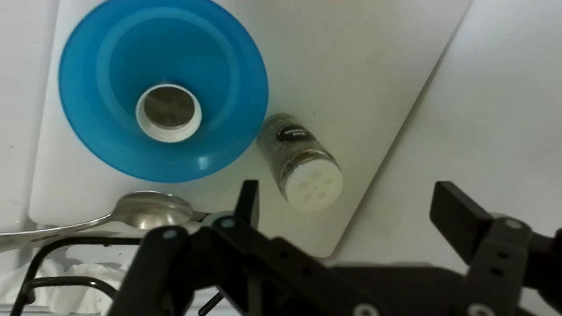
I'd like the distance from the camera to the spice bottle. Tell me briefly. Relative to the camera, the spice bottle sits at a depth of 222 mm.
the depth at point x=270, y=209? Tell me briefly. The z-distance from the camera to point x=270, y=209 is 322 mm.
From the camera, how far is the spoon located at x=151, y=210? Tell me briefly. The camera sees the spoon located at x=151, y=210 at a depth of 260 mm.
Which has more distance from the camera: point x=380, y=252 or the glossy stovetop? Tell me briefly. There isn't a glossy stovetop in this view.
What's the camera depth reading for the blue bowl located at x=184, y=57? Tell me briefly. The depth of the blue bowl located at x=184, y=57 is 232 mm.
